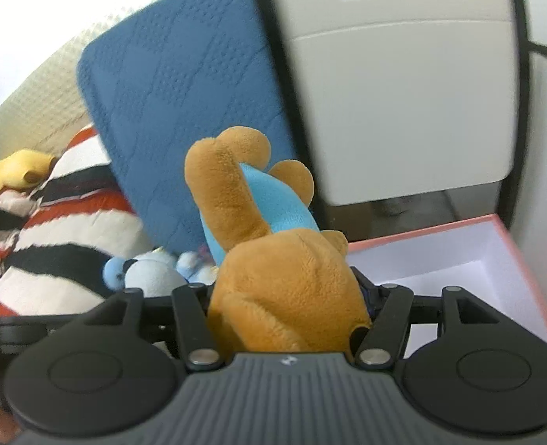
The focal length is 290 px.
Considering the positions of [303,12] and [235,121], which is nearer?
[303,12]

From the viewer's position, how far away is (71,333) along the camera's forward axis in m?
0.058

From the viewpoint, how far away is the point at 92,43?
0.315 metres

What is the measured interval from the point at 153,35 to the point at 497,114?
1.465 ft

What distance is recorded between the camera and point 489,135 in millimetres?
280

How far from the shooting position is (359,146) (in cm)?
32.9

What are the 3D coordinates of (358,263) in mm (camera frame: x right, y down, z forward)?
(127, 63, 427)

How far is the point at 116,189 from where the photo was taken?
60.6cm

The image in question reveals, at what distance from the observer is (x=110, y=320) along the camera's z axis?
0.243 ft

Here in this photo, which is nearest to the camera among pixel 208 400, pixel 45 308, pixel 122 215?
pixel 208 400

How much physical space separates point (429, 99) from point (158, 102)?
34.9cm

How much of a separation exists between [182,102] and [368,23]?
0.822 ft

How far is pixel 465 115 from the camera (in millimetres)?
274

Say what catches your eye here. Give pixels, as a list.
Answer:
- light-blue belly [278, 201]

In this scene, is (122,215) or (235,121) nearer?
(235,121)

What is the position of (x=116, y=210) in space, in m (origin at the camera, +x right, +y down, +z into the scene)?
(-0.343, -0.020, 0.573)

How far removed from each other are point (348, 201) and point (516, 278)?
27.0cm

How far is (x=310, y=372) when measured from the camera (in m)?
0.054
